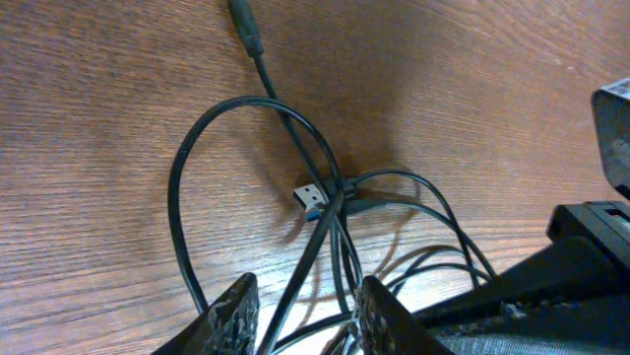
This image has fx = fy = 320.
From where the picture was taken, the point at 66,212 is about 114 millimetres away.
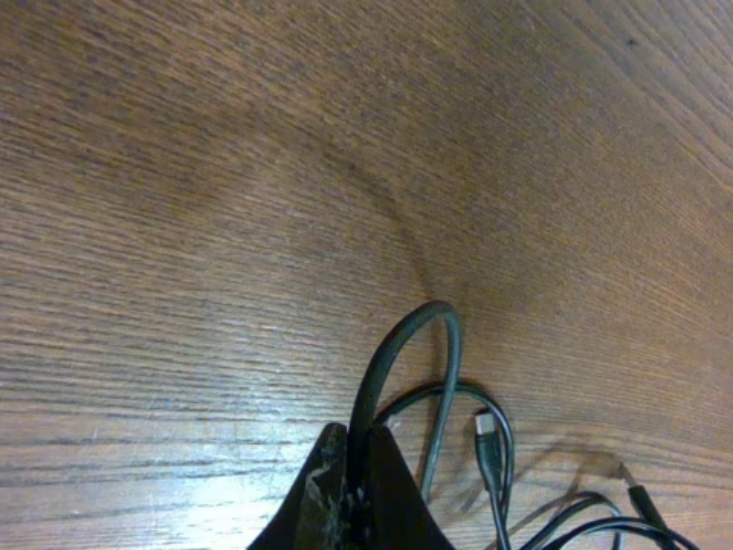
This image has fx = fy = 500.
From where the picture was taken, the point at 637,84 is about 178 millimetres away.
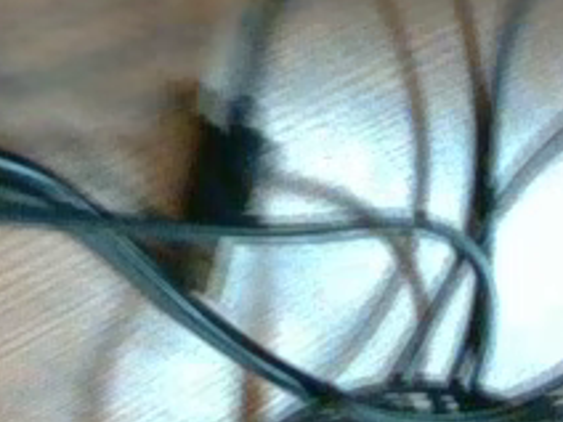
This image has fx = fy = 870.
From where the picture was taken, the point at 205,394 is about 172 millimetres away.
